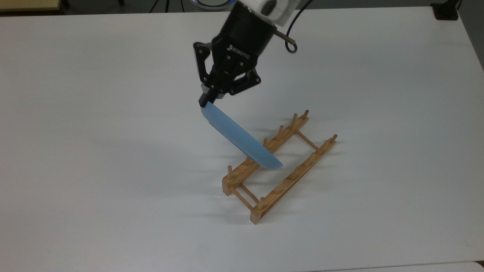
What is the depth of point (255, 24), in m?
0.49
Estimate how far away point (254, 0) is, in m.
0.43
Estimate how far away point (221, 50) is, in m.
0.52
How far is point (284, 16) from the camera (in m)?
0.49
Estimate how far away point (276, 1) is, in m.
0.46
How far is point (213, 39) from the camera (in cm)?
52.9
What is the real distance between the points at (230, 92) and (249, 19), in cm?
12.9
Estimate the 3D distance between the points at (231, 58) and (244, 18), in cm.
6.5
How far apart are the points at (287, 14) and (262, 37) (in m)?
0.05
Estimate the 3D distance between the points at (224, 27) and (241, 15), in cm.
3.5
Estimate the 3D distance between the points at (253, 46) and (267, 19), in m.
0.04
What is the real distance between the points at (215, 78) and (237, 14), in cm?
10.6
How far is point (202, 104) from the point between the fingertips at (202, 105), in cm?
1.2
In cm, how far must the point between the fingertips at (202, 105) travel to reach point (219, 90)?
4.3
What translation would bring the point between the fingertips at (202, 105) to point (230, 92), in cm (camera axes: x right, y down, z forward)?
4.8, -2.0, -1.4
